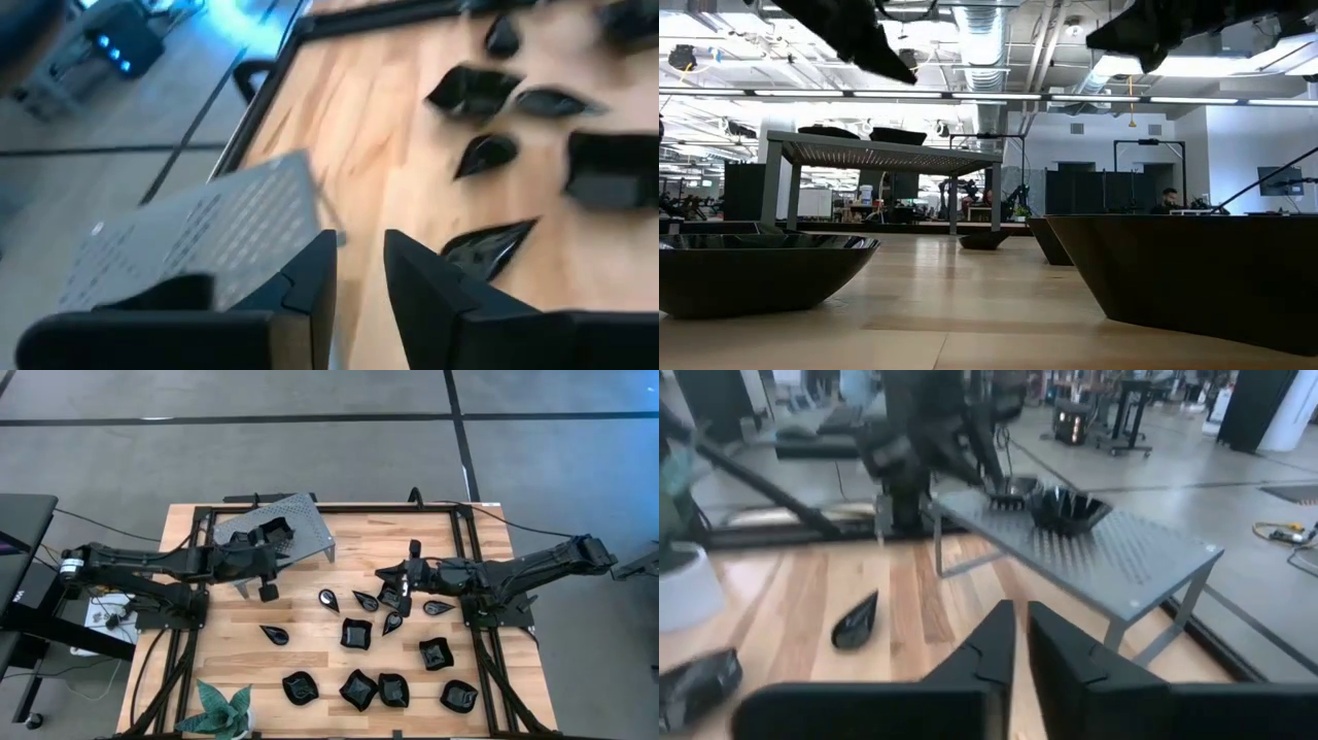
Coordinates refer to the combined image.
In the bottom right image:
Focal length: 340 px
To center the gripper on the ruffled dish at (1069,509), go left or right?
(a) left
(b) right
b
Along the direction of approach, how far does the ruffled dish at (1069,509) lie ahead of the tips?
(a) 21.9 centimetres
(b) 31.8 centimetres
b
